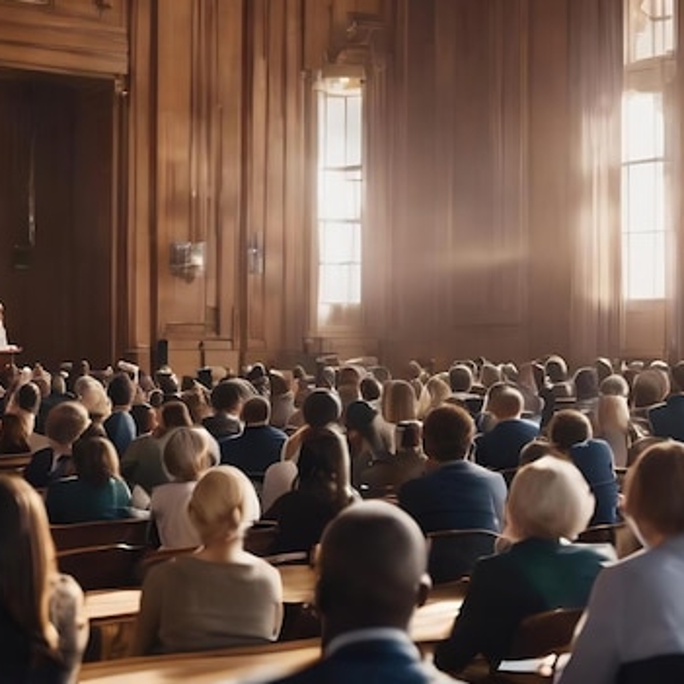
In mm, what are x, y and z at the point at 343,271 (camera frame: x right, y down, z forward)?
(23, -831, 18720)

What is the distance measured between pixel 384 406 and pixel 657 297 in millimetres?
9465

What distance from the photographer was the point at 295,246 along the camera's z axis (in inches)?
706

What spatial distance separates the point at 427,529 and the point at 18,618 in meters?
2.83

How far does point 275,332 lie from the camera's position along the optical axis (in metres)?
17.8

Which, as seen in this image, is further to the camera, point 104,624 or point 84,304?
point 84,304

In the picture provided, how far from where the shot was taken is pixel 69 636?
116 inches

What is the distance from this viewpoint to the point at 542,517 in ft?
12.6

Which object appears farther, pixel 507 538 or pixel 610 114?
pixel 610 114

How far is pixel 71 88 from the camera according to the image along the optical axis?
1792 centimetres

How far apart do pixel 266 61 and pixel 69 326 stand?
148 inches

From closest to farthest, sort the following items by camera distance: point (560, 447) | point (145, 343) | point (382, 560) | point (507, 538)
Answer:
point (382, 560)
point (507, 538)
point (560, 447)
point (145, 343)

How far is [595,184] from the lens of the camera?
17.5 meters

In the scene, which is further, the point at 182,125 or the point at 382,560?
the point at 182,125

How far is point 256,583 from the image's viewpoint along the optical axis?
153 inches

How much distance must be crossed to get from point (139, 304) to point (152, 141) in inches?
69.4

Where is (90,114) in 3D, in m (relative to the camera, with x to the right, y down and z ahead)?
(-2.81, -2.55, 17.66)

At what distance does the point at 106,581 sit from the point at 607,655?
7.68 feet

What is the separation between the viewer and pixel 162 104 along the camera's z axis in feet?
55.5

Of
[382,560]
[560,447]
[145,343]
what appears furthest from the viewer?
[145,343]

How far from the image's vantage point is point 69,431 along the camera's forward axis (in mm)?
7087

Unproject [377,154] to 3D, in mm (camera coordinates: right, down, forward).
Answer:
(412, -2199, 18549)

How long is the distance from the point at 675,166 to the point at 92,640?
13.4 metres
